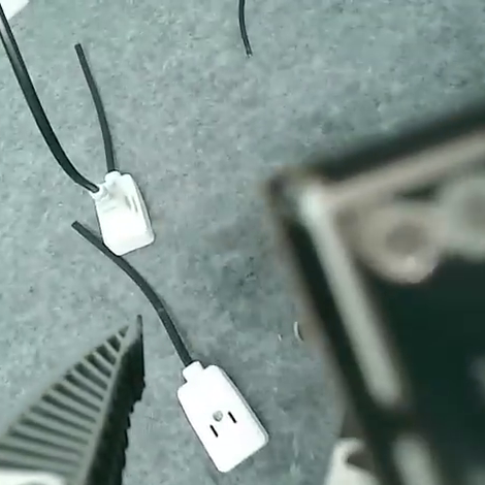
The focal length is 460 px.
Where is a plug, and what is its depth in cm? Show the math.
Location: (223, 420)
Edges: (187, 366), (247, 458)
Size in the image = sqrt((247 - 187)^2 + (458 - 366)^2) = 110 px
Real size: about 5.5 cm
Distance = focal length * real size / size in the image = 460 * 5.5 / 110 = 23.0 cm
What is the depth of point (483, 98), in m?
0.278
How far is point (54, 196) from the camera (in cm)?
33.8
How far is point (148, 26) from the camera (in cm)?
36.6
